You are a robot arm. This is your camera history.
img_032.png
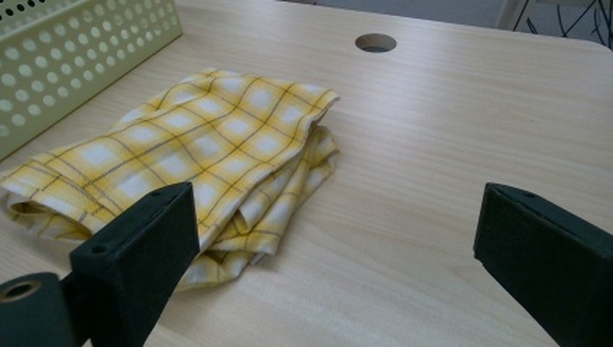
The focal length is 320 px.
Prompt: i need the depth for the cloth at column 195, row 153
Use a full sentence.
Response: The z-distance from the camera to the cloth at column 195, row 153 is 219 millimeters.

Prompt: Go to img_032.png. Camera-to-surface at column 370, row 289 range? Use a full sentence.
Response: The distance between the lens and the surface at column 370, row 289 is 184 millimeters.

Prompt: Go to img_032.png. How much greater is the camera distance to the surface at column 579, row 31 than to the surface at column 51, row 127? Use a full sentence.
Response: From the camera, the surface at column 579, row 31 is more distant than the surface at column 51, row 127 by 1073 millimeters.

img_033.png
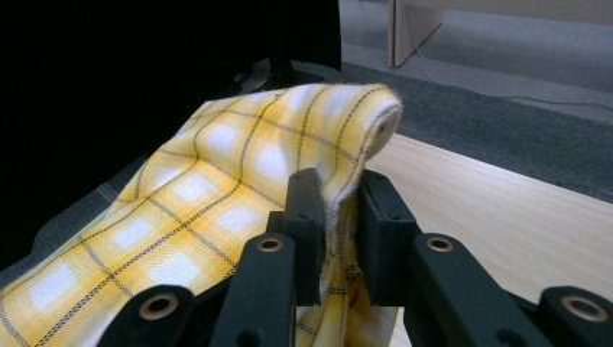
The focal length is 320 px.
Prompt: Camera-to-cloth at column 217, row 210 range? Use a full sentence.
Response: In camera coordinates, the cloth at column 217, row 210 has a depth of 123 millimeters.

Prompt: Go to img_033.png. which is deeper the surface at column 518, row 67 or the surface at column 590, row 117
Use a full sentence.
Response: Of the surface at column 518, row 67 and the surface at column 590, row 117, the one with the larger depth is the surface at column 518, row 67.

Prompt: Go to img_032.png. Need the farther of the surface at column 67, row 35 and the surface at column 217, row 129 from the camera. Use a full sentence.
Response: Between the surface at column 67, row 35 and the surface at column 217, row 129, the object deeper in the scene is the surface at column 67, row 35.

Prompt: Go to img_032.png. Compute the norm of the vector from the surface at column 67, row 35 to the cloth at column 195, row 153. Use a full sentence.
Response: distance from the surface at column 67, row 35 to the cloth at column 195, row 153 is roughly 195 millimeters

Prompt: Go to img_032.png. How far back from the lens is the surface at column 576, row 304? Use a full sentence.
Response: The surface at column 576, row 304 lies at roughly 65 millimeters from the camera.

